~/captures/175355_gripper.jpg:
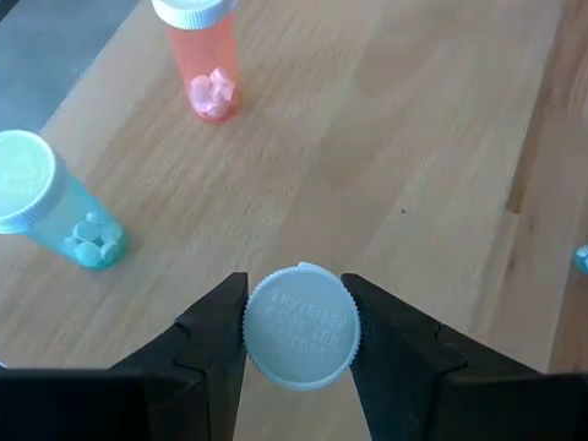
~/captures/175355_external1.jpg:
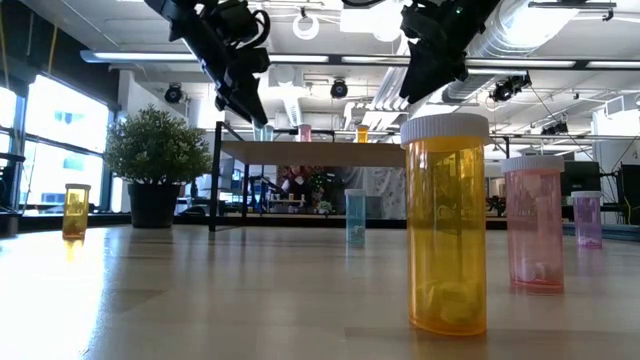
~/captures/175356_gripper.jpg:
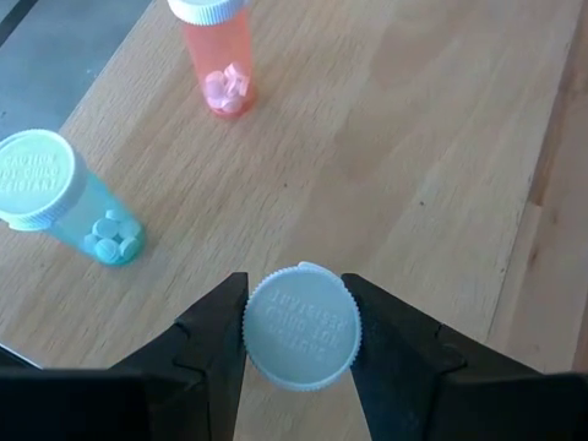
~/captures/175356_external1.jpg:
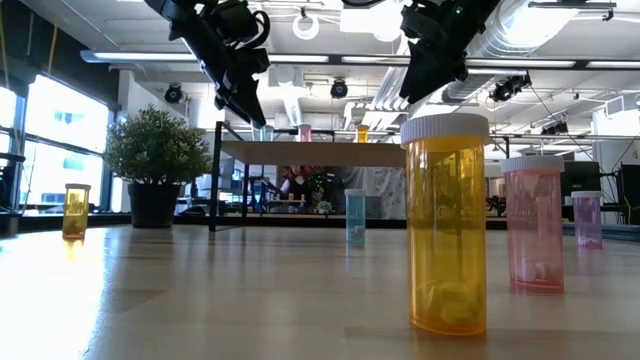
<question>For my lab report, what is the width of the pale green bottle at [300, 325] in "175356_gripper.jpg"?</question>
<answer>roughly 1.0 inches</answer>
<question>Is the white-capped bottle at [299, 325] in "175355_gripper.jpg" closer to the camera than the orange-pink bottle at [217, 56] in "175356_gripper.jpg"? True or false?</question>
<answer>true</answer>
